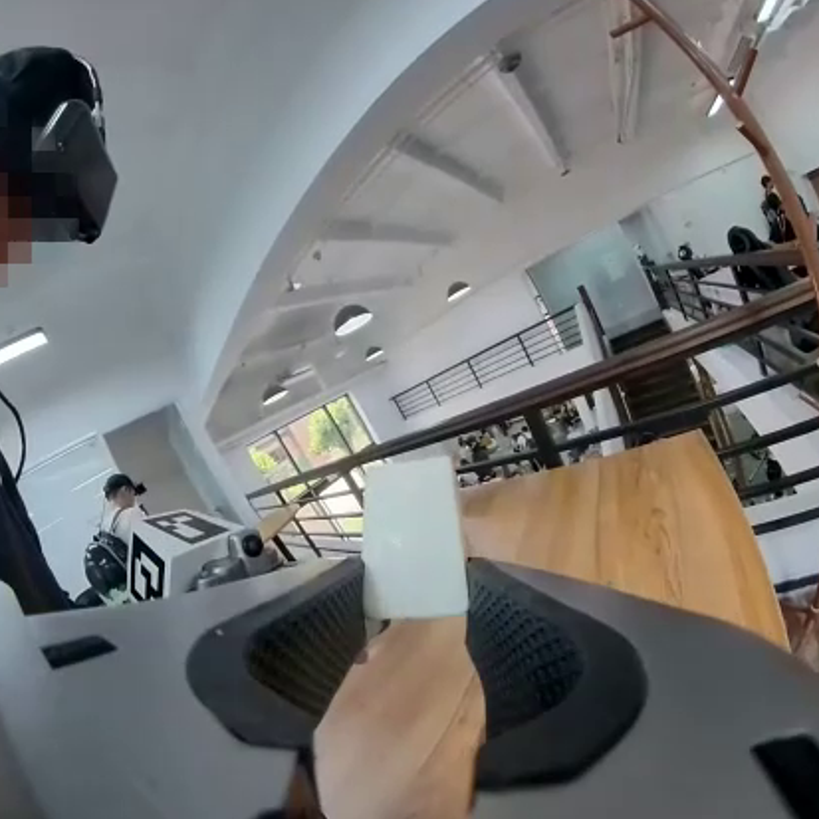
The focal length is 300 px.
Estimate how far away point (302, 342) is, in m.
5.408
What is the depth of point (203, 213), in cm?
153.4
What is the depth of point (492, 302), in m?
5.613
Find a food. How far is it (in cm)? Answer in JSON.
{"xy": [417, 540], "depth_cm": 10.7}
